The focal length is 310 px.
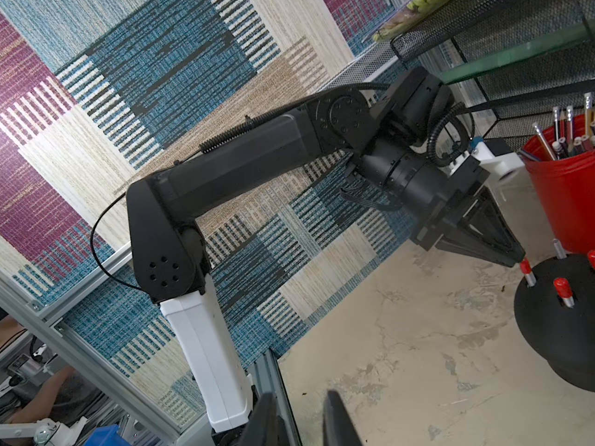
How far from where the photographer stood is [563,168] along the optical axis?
0.40 meters

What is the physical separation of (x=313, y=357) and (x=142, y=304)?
1.287 ft

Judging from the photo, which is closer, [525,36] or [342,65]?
[525,36]

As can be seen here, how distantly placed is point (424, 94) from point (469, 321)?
33.4 cm

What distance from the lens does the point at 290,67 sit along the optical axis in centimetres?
70.9

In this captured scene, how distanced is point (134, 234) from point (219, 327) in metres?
0.14

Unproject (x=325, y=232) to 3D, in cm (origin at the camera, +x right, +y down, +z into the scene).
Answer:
(7.0, 2.4, 78.4)

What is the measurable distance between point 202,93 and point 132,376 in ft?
2.00

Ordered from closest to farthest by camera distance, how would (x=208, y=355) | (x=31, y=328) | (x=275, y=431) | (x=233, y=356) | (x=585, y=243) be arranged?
(x=275, y=431)
(x=208, y=355)
(x=233, y=356)
(x=585, y=243)
(x=31, y=328)

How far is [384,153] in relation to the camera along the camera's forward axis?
0.35 metres

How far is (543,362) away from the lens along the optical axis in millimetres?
375

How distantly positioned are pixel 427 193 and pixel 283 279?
19.73 inches

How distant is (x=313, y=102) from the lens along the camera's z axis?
0.32m

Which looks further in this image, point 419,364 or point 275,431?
point 419,364

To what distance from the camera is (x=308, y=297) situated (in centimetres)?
79.8

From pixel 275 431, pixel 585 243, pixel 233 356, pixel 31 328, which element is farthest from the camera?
pixel 31 328

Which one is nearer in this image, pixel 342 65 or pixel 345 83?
pixel 345 83

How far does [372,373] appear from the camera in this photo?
0.53m

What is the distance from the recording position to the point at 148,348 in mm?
707

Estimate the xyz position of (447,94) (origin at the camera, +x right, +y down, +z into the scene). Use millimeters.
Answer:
(165, -131, 348)

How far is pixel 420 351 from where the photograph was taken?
0.50 meters

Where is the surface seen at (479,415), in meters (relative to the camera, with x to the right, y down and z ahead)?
(0.225, 0.222, 0.375)

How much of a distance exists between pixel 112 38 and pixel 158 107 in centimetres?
13.4
